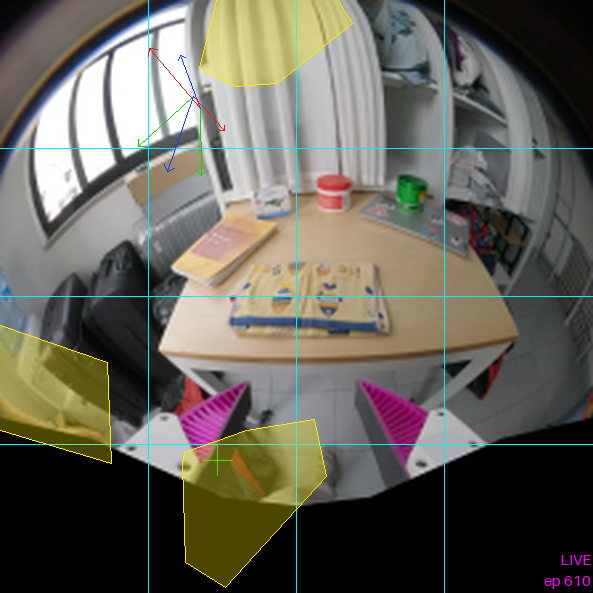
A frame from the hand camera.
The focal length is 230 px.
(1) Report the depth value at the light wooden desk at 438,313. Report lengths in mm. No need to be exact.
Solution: 358
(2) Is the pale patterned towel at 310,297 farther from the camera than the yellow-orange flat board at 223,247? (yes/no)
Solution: no
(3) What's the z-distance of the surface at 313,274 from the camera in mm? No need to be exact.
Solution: 447
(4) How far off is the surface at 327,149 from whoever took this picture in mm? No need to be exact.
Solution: 585
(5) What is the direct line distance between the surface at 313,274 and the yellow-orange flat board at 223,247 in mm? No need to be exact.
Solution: 231
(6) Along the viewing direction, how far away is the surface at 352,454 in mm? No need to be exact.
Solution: 767
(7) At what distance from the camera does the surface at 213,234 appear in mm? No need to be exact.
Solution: 572
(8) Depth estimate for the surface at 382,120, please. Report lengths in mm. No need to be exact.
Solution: 476
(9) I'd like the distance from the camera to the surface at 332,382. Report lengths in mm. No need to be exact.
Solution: 1005
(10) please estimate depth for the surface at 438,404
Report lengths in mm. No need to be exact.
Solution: 639
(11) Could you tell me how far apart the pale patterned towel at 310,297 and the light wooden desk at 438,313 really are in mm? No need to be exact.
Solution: 234
